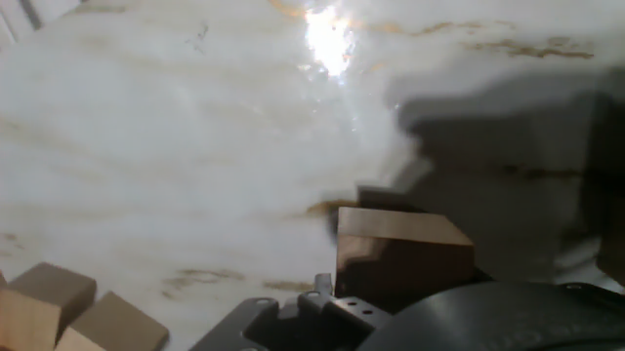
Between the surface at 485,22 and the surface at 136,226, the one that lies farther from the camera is the surface at 136,226.
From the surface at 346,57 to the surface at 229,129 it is 4.1 inches.
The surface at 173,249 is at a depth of 14.5 inches.
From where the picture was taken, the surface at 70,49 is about 13.4 inches away.
